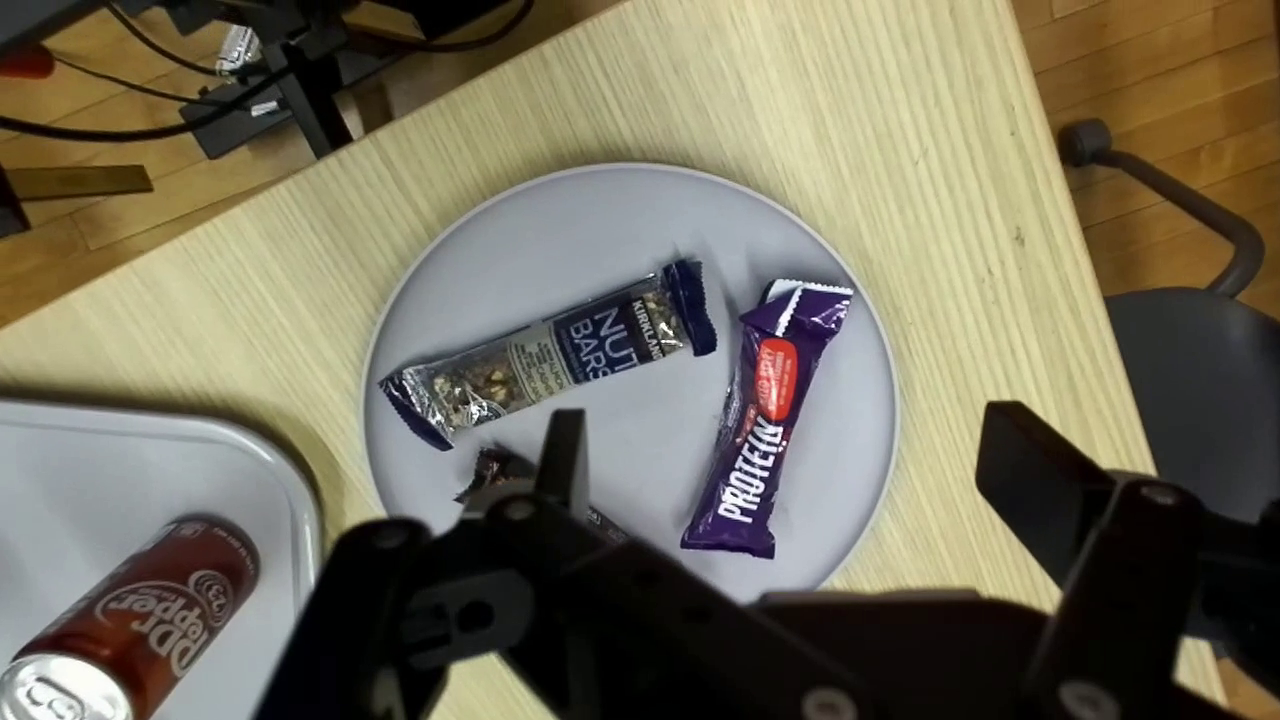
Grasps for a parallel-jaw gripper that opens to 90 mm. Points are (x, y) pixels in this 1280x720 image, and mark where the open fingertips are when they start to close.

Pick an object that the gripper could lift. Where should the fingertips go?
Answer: [[705, 406], [801, 425]]

